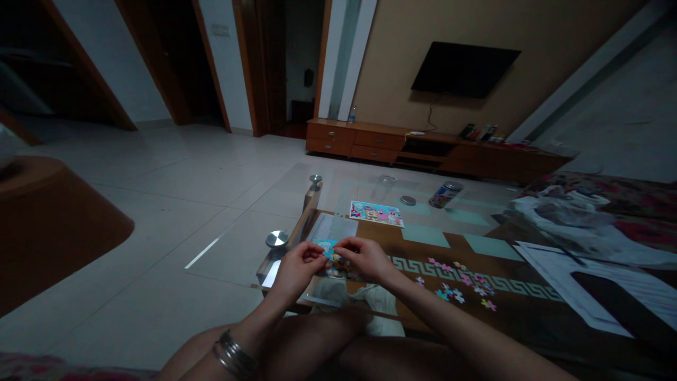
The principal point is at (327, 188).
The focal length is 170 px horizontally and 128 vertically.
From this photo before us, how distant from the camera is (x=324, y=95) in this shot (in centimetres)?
167.7

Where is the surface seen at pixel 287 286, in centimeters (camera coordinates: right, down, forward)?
(-5.5, 18.0, 22.8)

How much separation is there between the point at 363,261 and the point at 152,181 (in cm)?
150.2

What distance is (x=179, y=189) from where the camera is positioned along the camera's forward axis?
3.497 feet

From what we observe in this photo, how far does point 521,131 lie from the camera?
161.1 centimetres

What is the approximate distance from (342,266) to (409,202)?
1.294 ft

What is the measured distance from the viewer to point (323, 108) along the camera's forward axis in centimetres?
172.4

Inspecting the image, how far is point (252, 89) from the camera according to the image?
6.074 ft

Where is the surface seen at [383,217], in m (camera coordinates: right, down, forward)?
(0.166, 0.114, 0.494)

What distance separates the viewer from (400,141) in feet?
5.390

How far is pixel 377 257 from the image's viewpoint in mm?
263

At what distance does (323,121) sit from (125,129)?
1902 mm

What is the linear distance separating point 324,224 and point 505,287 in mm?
595

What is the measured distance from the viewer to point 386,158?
1759mm

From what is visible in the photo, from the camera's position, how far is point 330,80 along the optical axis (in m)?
1.573

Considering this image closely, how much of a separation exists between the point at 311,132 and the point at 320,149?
0.732 feet

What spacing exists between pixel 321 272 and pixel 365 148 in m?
1.618

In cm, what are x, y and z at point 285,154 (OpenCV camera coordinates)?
(-45.8, -48.1, 180.3)
